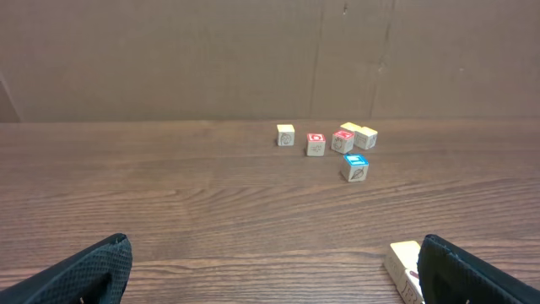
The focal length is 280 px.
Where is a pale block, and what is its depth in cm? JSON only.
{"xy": [355, 165], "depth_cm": 40.6}
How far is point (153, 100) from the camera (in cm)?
58.4
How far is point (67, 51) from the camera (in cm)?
52.3
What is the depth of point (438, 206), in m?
0.376
